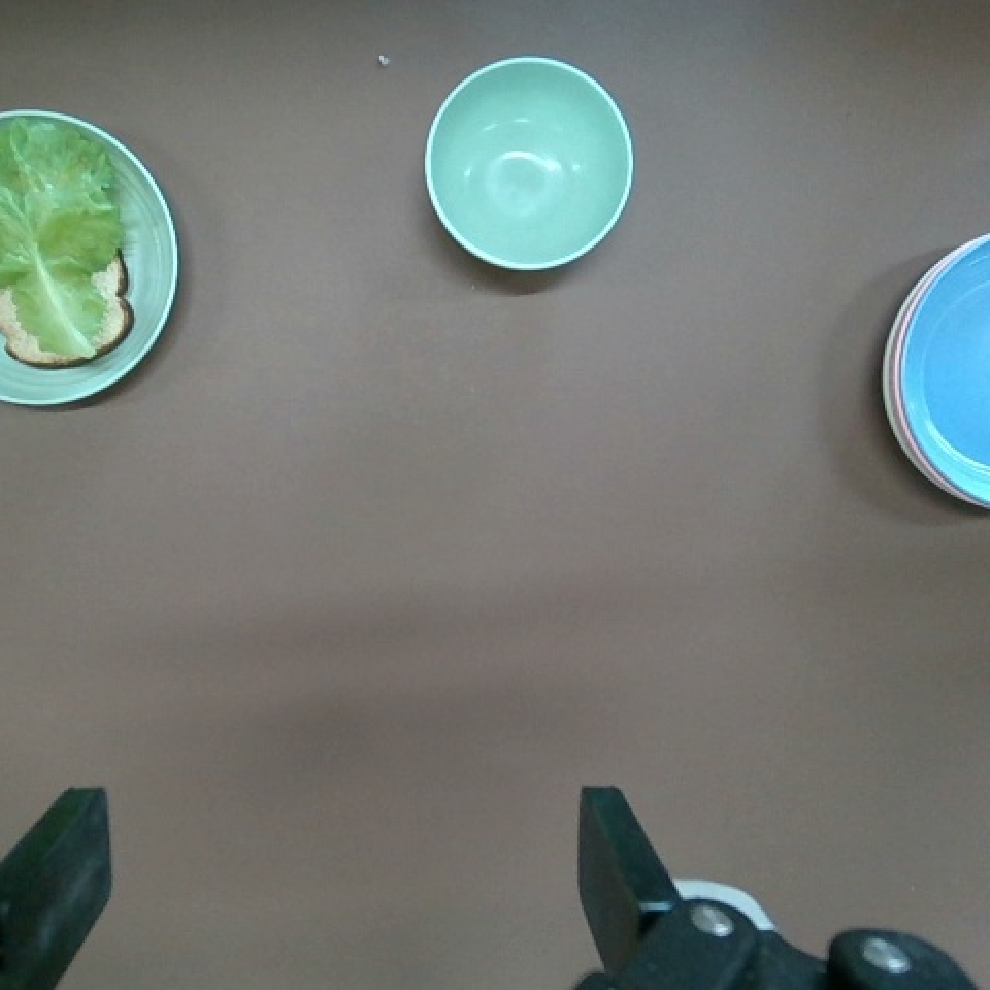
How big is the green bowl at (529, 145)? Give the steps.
Physical span ≈ 13.6 cm
Edge pixels: (529, 58), (529, 269)
Span in pixels = 269 - 58 = 211 px
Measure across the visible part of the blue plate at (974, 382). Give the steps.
Physical span ≈ 17.1 cm
Edge pixels: (974, 248), (974, 498)
Span in pixels = 498 - 248 = 250 px
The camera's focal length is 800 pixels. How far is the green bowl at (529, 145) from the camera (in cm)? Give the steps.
Distance from the camera = focal length · physical span / span in pixels = 800 · 13.6 / 211 = 51.6 cm
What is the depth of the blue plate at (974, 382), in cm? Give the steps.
Distance from the camera = focal length · physical span / span in pixels = 800 · 17.1 / 250 = 54.7 cm
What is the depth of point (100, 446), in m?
0.581
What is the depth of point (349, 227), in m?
0.567
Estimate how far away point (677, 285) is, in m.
0.570
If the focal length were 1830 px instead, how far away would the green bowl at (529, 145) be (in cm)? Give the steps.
Distance from the camera = focal length · physical span / span in pixels = 1830 · 13.6 / 211 = 118.0 cm
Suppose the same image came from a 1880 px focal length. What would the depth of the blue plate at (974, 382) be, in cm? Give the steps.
Distance from the camera = focal length · physical span / span in pixels = 1880 · 17.1 / 250 = 128.6 cm
